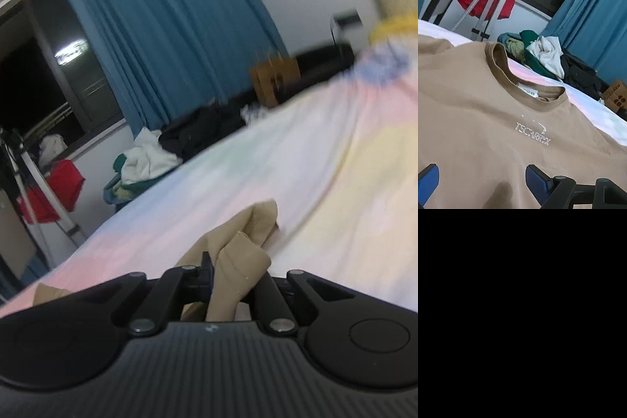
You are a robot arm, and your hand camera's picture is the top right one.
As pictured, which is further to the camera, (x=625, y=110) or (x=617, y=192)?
(x=625, y=110)

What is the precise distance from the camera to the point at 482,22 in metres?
1.197

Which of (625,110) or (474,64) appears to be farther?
(625,110)

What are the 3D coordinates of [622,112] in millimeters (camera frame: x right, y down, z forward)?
(746, 44, 1331)

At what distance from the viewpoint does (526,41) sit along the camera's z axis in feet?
4.797

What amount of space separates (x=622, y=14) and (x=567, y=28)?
24.62 inches

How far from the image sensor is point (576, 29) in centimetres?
166.0

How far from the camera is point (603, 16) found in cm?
162.2

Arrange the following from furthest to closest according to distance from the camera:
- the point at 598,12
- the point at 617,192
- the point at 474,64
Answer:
the point at 598,12, the point at 474,64, the point at 617,192

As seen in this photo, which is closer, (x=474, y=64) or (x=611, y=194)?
(x=611, y=194)

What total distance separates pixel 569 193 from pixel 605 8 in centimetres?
192.8

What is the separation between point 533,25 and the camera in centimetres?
167.6

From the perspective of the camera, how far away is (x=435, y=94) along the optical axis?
0.230 meters

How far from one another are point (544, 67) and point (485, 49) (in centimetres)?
92.5

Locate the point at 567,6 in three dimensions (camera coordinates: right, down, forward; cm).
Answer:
(42.6, -84.4, 154.4)

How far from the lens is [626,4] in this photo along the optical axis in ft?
5.146

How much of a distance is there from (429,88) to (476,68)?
0.119 metres

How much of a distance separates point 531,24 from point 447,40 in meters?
1.474

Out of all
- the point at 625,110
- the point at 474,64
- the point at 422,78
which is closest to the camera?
the point at 422,78

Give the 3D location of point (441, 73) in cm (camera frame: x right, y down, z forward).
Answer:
(-12.0, -4.8, 28.2)

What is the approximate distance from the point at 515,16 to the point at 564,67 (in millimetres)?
654

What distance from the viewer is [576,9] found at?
1.530 m

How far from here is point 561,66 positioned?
1317mm
